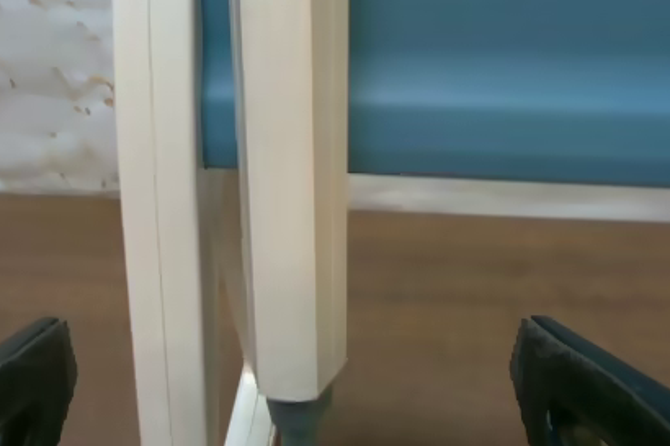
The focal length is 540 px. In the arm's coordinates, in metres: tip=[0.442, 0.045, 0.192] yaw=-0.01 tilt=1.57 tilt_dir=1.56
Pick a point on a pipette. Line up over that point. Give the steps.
Pipette: pixel (286, 141)
Where the gripper would land: (297, 416)
Error right in the picture ≈ -0.001 m
Error up in the picture ≈ 0.024 m
Picture right, in the arm's axes = (cos(yaw), sin(yaw)) = (cos(-0.01), sin(-0.01)) = (1.000, -0.010)
Picture up, in the arm's axes = (-sin(yaw), cos(yaw)) = (0.010, 1.000)
Move = error right × picture right + error up × picture up = -0.001 × (1.000, -0.010) + 0.024 × (0.010, 1.000) = (-0.001, 0.024) m
Goal = tip + move = (0.442, 0.045) + (-0.001, 0.024) = (0.441, 0.069) m
Length of the move = √((-0.001)² + 0.024²) = 0.024 m
Lined up to begin with (within 0.02 m)? 0.024 ≥ 0.02, so no
